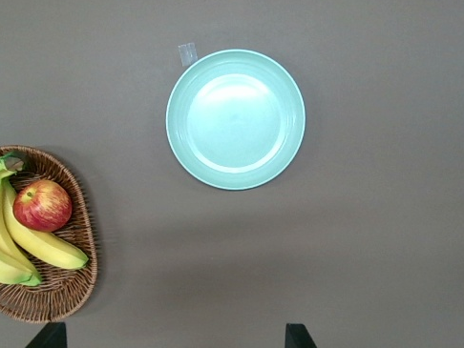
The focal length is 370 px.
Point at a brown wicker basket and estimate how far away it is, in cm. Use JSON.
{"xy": [65, 290], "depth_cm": 58.4}
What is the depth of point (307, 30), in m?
0.528
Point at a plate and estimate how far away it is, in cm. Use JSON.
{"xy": [234, 113], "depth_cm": 54.6}
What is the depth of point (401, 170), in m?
0.550
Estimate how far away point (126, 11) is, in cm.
53.4
